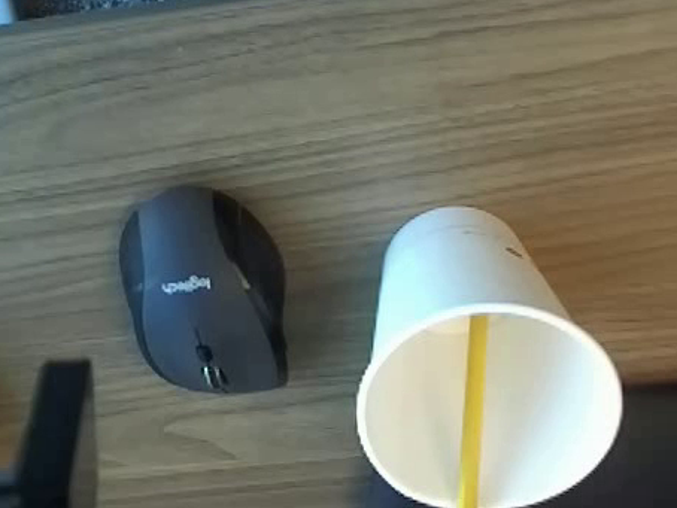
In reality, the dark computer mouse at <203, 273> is 7cm wide.
